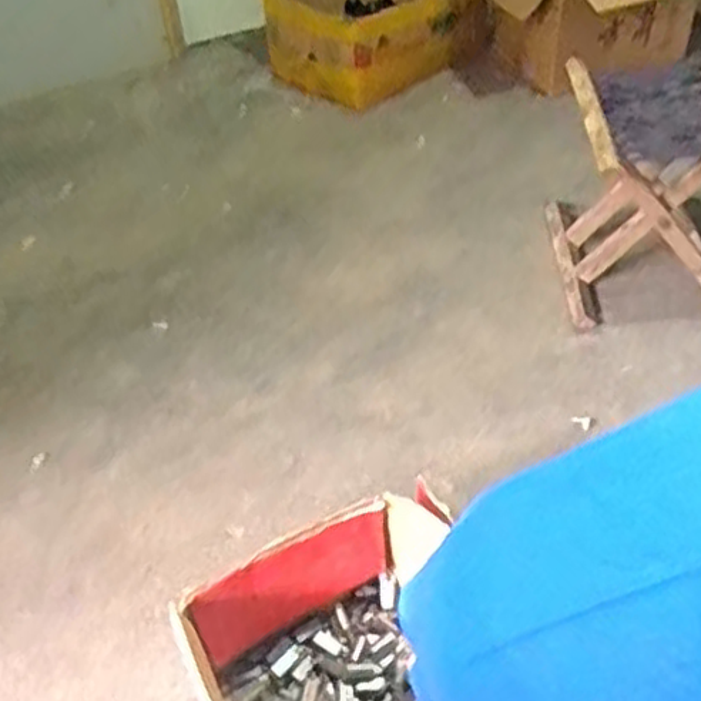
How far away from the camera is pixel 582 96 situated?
1.380m

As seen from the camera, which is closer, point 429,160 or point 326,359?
point 326,359

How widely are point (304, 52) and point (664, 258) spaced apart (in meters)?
0.995

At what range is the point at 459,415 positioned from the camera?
4.393 ft

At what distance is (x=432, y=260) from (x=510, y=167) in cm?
51.5

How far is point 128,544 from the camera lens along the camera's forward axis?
1230 mm

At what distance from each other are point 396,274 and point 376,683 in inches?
30.90

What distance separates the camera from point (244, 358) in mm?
1448

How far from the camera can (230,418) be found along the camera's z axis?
4.491 ft

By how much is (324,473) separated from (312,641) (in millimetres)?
288

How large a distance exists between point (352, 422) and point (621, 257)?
549 millimetres

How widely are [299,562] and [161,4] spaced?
5.428 feet

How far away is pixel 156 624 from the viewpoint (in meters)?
1.098

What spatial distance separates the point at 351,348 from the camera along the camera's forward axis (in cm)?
147.2

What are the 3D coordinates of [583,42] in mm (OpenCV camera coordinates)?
(508, -673, 1932)

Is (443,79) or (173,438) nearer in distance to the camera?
(173,438)

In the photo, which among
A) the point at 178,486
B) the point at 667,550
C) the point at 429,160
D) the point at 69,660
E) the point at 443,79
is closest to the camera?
the point at 667,550

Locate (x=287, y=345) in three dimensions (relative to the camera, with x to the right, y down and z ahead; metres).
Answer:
(-0.104, -0.008, 1.483)

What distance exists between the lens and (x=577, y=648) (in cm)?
38.2

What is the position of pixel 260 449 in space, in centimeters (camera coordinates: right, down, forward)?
(-13.1, 14.3, 131.2)

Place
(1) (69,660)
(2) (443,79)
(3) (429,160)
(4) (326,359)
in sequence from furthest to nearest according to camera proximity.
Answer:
(2) (443,79)
(3) (429,160)
(4) (326,359)
(1) (69,660)

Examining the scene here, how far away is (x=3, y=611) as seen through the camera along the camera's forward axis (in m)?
1.168
